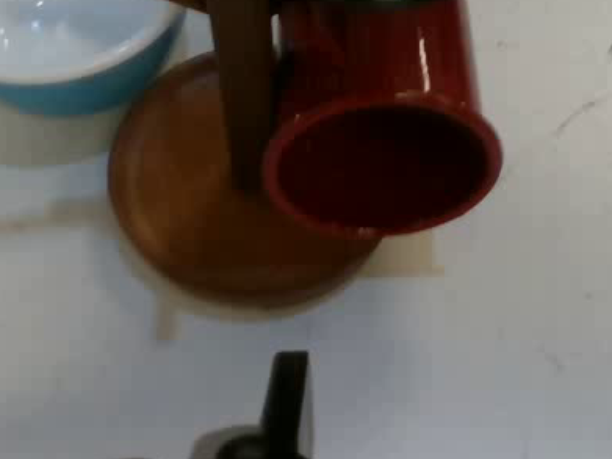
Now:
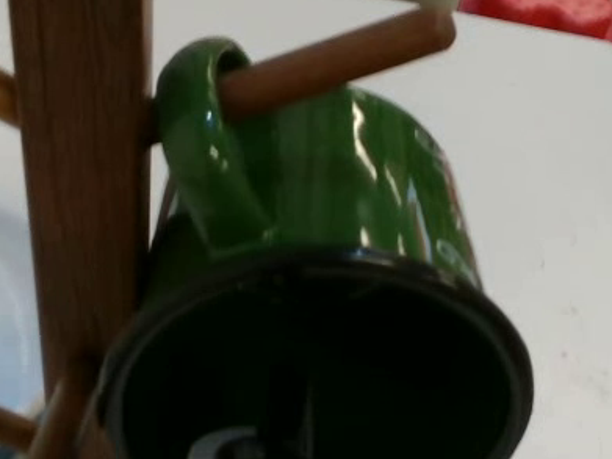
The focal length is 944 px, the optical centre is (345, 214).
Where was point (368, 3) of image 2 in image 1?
out of view
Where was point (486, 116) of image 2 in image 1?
out of view
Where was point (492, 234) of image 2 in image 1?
out of view
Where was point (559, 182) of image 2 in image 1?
out of view
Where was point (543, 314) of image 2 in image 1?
out of view
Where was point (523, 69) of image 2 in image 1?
out of view
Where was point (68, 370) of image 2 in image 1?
out of view
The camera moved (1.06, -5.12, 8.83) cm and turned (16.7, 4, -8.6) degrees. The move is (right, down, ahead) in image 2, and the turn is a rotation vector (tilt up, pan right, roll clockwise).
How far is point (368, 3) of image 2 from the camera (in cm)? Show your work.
Match in image 1: out of view, so can't triangulate
Estimated depth ~ 71.3 cm
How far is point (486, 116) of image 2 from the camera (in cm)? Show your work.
Match in image 1: out of view, so can't triangulate
Estimated depth ~ 64.0 cm
